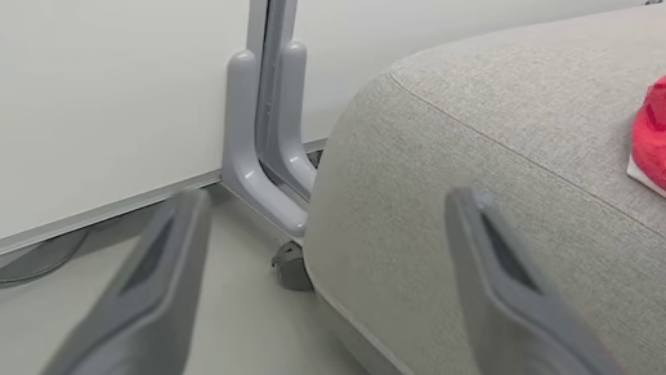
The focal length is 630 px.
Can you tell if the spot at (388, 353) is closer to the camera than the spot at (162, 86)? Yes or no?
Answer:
Yes
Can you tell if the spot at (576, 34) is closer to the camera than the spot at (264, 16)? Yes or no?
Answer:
Yes
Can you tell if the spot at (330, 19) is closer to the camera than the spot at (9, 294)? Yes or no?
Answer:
No
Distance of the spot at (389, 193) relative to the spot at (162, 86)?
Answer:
About 332 mm
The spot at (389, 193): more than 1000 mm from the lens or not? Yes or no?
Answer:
No
